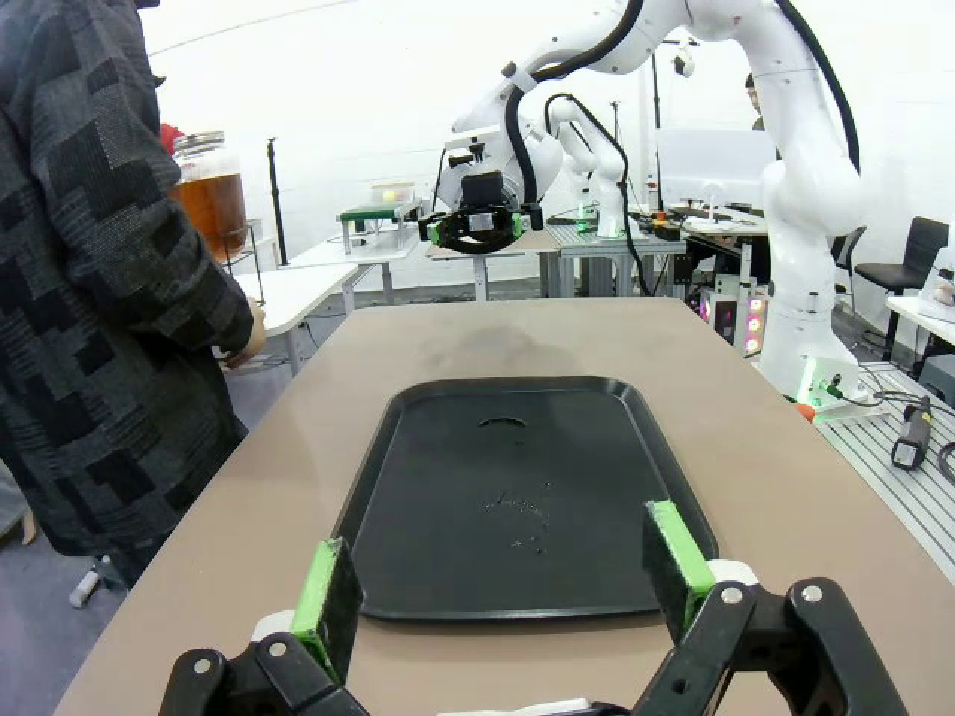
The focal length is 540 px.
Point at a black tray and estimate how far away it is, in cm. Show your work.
Position in the image: (515, 492)
Edges: (344, 504), (695, 494)
Size in pixels = sqrt((695 - 344)^2 + (504 - 494)^2) = 351 px
Physical size: about 26.9 cm
Distance from the camera = focal length * physical size / size in pixels = 540 * 26.9 / 351 = 41.4 cm
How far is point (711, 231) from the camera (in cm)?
217.7
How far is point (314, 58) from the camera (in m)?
3.08
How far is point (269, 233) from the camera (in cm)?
357.2
